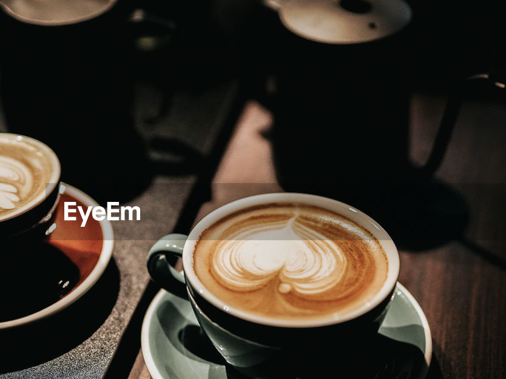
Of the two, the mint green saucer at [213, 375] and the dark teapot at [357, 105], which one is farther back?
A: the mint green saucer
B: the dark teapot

B: the dark teapot

